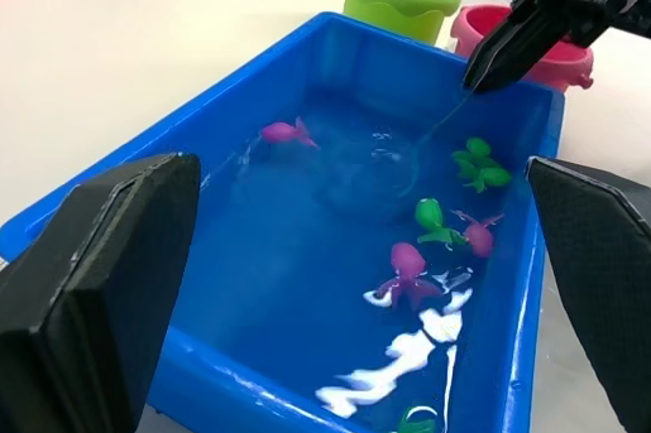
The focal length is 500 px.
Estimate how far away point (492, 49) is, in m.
0.308
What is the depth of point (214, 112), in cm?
27.0
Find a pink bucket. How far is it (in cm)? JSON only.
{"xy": [566, 67], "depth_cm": 31.1}
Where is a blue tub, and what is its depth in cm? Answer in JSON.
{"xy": [234, 403], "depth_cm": 14.6}
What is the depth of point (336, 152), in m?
0.352
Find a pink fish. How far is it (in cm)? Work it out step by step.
Pixel: (406, 260)
Edges: (390, 261), (417, 307)
Apparent size = √((417 - 390)² + (307 - 261)²) = 53 px
True size ≈ 2.8 cm
Depth = focal length · true size / apparent size = 500 · 2.8 / 53 = 26.4 cm
